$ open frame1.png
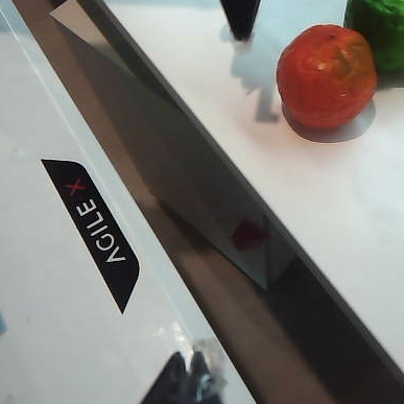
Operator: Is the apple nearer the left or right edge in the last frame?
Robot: Right
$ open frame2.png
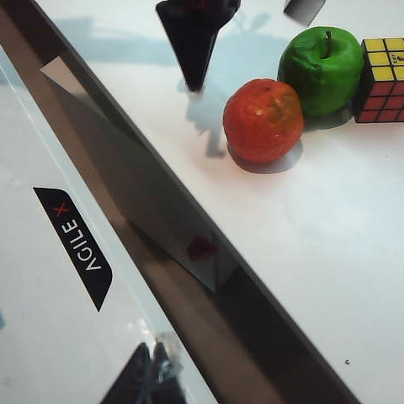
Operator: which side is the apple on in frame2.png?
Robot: Right
